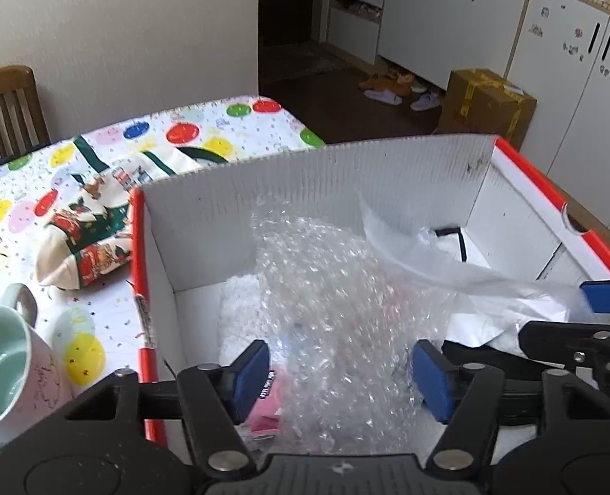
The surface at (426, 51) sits 74.0 inches from the camera.
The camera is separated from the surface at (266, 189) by 9.7 inches.
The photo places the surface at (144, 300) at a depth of 6.3 inches.
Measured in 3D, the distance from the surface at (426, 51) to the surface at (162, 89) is 59.5 inches.
